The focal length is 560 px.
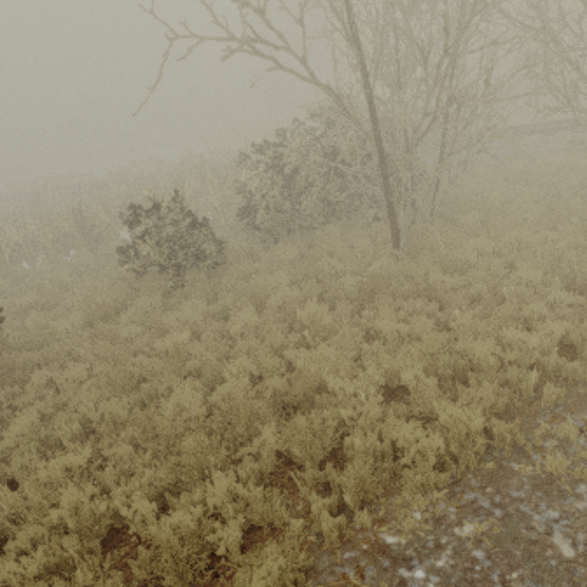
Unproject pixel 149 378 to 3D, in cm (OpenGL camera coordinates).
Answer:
(-226, -134, -885)

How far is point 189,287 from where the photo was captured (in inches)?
504

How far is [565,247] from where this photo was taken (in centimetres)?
1051

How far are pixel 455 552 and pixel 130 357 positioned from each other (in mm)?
6790

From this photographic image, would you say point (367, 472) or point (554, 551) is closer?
point (554, 551)

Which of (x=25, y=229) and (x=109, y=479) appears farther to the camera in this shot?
(x=25, y=229)

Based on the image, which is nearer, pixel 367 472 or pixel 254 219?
pixel 367 472

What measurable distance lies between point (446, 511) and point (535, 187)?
11623mm

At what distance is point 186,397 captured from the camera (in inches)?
298

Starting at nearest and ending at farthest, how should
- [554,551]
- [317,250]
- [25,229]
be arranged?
[554,551]
[317,250]
[25,229]

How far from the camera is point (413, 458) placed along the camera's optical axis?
19.6 feet

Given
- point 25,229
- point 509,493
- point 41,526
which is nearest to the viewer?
point 509,493

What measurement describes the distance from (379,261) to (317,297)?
4.94ft

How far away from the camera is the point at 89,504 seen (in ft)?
20.2

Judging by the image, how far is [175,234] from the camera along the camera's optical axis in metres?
13.8

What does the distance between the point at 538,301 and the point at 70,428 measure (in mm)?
7144

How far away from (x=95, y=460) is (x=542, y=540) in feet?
18.3

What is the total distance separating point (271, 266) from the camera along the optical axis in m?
13.0

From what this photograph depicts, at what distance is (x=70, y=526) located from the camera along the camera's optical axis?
224 inches

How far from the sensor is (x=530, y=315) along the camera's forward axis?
27.1 feet

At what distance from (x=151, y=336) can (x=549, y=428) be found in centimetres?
723

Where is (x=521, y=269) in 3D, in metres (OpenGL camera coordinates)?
(3.79, 0.39, -9.19)

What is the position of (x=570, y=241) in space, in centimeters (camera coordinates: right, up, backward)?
(525, 97, -1047)
